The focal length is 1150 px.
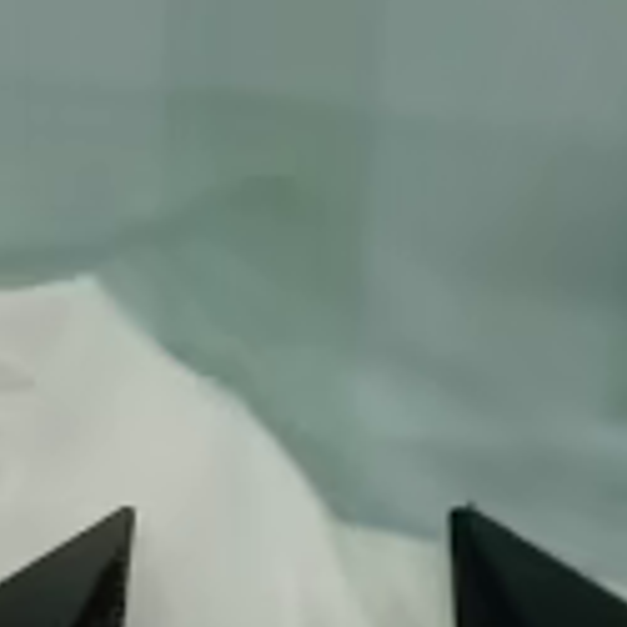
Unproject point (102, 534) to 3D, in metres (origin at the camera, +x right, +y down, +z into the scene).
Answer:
(-0.033, 0.034, 0.178)

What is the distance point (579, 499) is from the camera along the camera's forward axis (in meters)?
0.181

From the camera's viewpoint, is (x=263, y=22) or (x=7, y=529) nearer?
(x=263, y=22)

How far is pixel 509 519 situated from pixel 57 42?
0.369 feet

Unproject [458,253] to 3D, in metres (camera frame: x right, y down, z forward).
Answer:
(0.022, -0.009, 0.175)

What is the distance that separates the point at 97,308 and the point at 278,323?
0.042 meters

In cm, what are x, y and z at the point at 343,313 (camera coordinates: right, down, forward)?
(0.5, 0.0, 18.9)

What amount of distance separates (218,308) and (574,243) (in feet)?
0.221

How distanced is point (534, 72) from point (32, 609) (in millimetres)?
100

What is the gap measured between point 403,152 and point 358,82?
0.013 m

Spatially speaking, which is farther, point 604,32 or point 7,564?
point 7,564

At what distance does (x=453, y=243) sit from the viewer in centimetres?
17.5

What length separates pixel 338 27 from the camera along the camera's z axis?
17.5cm

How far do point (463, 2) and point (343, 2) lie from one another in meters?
0.019

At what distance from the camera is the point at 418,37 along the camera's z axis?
0.170 metres

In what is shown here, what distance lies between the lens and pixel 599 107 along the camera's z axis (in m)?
0.160

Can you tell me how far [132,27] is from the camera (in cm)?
19.2

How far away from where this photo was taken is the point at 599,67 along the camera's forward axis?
0.522 ft

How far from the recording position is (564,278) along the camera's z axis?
16.9 cm

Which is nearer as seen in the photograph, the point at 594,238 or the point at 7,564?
the point at 594,238

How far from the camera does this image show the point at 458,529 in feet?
0.623
